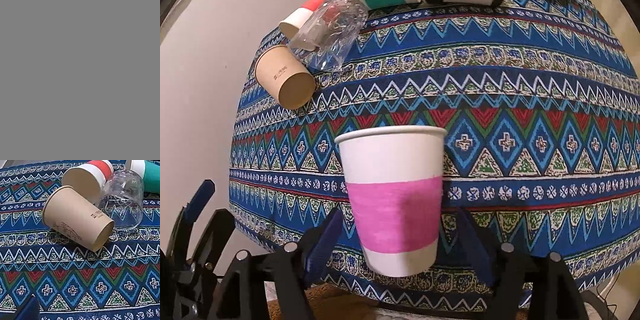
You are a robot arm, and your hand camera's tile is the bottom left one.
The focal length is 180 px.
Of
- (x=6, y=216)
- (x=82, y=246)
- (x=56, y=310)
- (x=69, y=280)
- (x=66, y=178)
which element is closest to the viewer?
(x=56, y=310)

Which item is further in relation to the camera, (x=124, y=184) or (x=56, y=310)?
(x=124, y=184)

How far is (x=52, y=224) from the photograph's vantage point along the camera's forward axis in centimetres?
24.8

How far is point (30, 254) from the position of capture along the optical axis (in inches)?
10.29

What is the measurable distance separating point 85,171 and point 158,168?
0.143 meters

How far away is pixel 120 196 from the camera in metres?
0.251

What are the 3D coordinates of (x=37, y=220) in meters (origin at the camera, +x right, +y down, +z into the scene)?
(-0.075, -0.033, 0.304)

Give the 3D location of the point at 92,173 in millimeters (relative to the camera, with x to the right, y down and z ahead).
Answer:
(17, -106, 269)

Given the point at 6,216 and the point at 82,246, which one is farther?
the point at 6,216

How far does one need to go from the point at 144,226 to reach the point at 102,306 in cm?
15.6

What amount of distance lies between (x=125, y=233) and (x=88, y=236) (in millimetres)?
82

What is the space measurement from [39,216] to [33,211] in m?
0.019

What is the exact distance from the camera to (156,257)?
244mm

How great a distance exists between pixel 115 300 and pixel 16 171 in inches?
14.83

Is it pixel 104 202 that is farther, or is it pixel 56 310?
pixel 104 202

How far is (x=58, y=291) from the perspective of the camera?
226mm

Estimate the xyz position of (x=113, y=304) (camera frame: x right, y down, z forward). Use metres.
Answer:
(0.040, 0.081, 0.210)

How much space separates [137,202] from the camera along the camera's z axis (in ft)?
0.843

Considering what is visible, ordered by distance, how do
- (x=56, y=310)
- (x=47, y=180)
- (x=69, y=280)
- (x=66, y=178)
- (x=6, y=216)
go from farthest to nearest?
(x=47, y=180) > (x=6, y=216) > (x=66, y=178) > (x=69, y=280) > (x=56, y=310)

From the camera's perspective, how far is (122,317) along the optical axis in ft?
0.655

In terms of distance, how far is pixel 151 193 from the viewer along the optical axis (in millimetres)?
340

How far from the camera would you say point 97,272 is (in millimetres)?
240

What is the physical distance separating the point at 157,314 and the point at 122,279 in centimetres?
6.7
